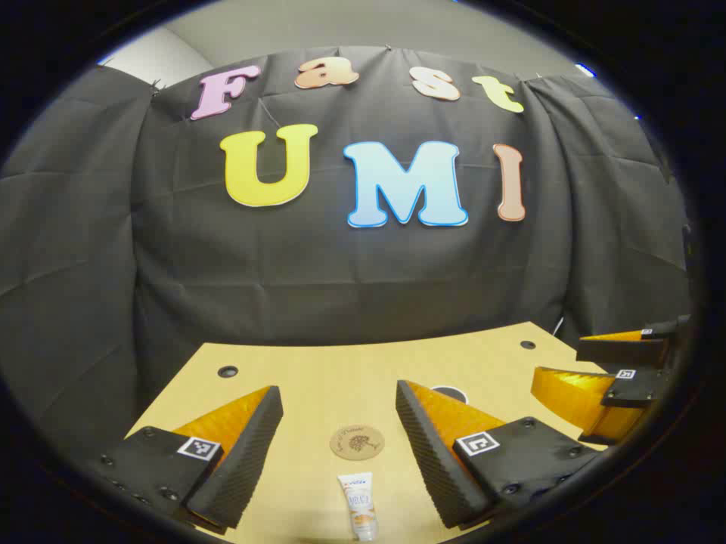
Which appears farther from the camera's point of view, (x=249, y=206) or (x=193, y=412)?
(x=249, y=206)

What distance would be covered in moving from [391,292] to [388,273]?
7.3cm

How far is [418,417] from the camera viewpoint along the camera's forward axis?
0.307ft

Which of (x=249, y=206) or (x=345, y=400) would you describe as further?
(x=249, y=206)

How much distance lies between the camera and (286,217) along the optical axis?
760mm

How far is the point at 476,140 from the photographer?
28.22 inches

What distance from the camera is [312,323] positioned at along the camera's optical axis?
0.787m

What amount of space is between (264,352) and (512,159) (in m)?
1.150

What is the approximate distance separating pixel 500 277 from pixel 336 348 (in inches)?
25.65

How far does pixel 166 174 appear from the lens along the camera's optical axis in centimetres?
66.7

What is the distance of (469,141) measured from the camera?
2.366 ft

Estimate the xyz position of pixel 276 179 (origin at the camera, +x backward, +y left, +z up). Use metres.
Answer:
(-0.747, 0.293, 0.370)

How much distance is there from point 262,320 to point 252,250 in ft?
0.907

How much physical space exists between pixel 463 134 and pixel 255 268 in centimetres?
94.8

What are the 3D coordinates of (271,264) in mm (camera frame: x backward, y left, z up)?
(-761, 301, 28)

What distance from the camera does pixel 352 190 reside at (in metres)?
0.771

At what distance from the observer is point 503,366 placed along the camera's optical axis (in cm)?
52.8

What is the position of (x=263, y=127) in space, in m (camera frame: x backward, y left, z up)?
(-0.724, 0.365, 0.648)

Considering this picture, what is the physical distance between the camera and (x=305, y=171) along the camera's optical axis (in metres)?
0.750

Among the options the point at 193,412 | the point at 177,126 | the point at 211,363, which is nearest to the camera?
the point at 193,412

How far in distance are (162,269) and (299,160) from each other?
70.0 cm

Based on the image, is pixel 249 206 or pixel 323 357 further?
pixel 249 206

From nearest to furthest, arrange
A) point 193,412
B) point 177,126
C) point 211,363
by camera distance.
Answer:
point 193,412, point 211,363, point 177,126
